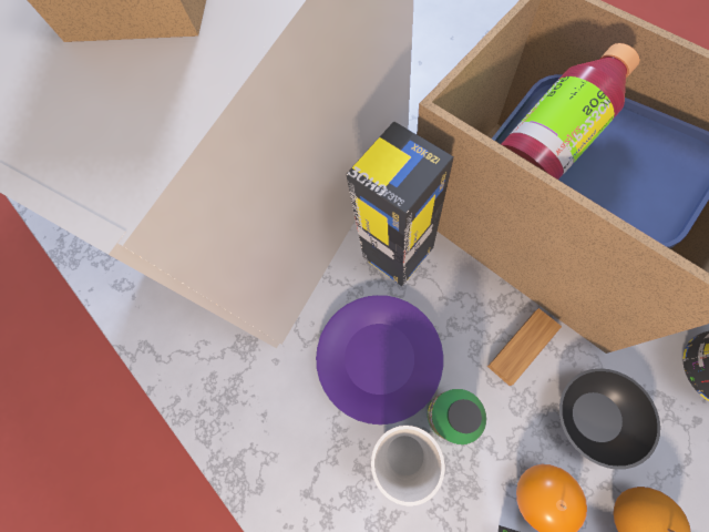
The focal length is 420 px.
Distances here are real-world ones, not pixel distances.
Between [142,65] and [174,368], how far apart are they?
39.5 cm

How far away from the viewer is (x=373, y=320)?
53.8 centimetres

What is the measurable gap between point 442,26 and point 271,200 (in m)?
0.534

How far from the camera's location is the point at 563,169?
376mm

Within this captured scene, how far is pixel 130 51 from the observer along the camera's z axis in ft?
0.902

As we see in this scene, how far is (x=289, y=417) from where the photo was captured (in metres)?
0.514

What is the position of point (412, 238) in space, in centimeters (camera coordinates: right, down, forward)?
(6.0, -2.8, 43.2)

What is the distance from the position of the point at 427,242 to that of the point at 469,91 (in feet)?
0.562

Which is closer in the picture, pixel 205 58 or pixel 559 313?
pixel 205 58

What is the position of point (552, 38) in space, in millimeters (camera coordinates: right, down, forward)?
(217, -250, 460)

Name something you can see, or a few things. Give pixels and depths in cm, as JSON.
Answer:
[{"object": "box", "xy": [399, 200], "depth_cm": 35.9}, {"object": "cup", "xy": [408, 466], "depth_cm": 48.0}, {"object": "bottle", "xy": [456, 416], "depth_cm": 38.8}, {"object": "bowl", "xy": [609, 419], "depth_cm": 47.7}]

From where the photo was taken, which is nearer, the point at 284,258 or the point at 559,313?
the point at 284,258

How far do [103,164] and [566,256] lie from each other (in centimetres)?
39.1

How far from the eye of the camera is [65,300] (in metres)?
1.285

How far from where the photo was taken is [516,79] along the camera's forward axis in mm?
536

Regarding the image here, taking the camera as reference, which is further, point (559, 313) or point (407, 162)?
point (559, 313)

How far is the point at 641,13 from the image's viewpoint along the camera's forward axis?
56.95 inches

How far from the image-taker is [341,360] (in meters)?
0.525
